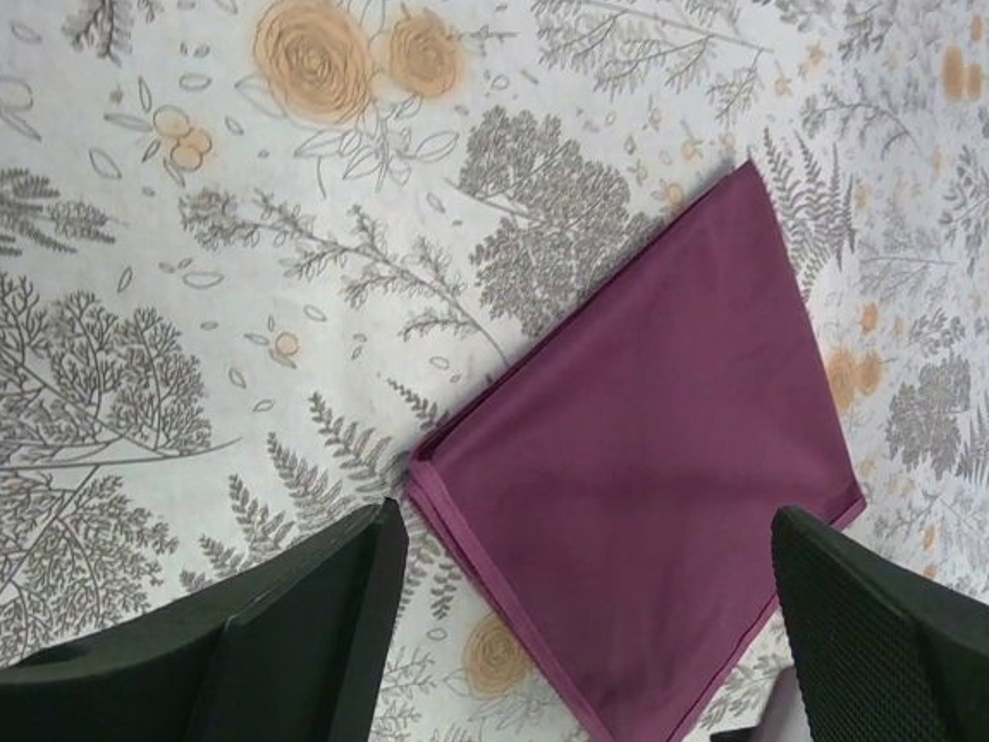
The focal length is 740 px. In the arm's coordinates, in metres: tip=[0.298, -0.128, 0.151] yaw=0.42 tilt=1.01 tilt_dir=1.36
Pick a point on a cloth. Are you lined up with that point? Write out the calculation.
Cloth: pixel (602, 484)
Going straight down, the gripper lands at: (304, 436)
Gap right in the image ≈ 0.138 m
Gap up in the image ≈ -0.035 m
Image right, in the arm's axes = (cos(yaw), sin(yaw)) = (cos(0.42), sin(0.42)) = (0.913, 0.408)
Image up, in the arm's axes = (-sin(yaw), cos(yaw)) = (-0.408, 0.913)
Move = gap right * image right + gap up * image up = 0.138 * (0.913, 0.408) + (-0.035) * (-0.408, 0.913) = (0.140, 0.024) m
New position = tip + move = (0.298, -0.128) + (0.140, 0.024) = (0.438, -0.104) m
Distance to move = sqrt(0.140^2 + 0.024^2) = 0.142 m
Lined up (within 0.02 m)? 0.142 >= 0.02, so no
